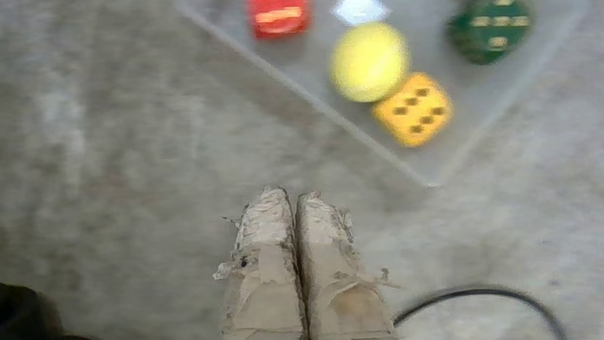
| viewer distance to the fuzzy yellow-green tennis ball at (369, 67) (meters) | 0.368 |
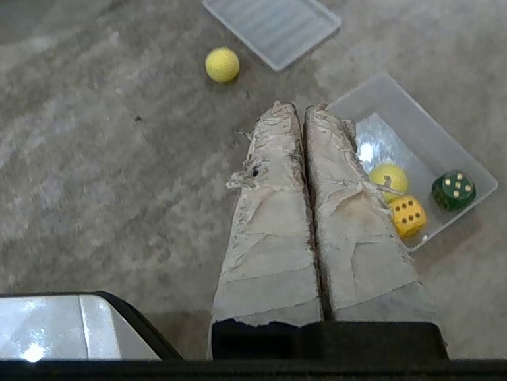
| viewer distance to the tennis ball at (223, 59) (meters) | 0.811 |
